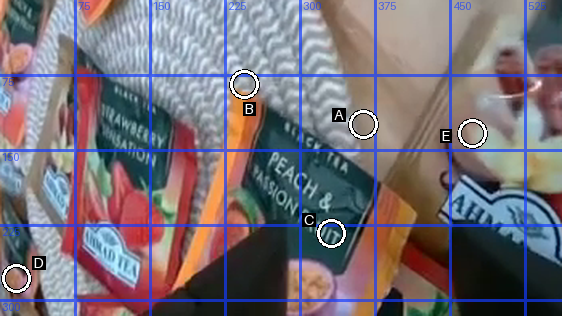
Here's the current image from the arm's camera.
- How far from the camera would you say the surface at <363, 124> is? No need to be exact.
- 5 inches
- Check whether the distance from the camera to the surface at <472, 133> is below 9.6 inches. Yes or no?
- Yes
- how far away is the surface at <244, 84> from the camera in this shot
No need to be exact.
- 6 inches
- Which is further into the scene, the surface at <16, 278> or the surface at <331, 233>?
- The surface at <16, 278>
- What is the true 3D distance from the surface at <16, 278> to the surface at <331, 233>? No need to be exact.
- 8 inches
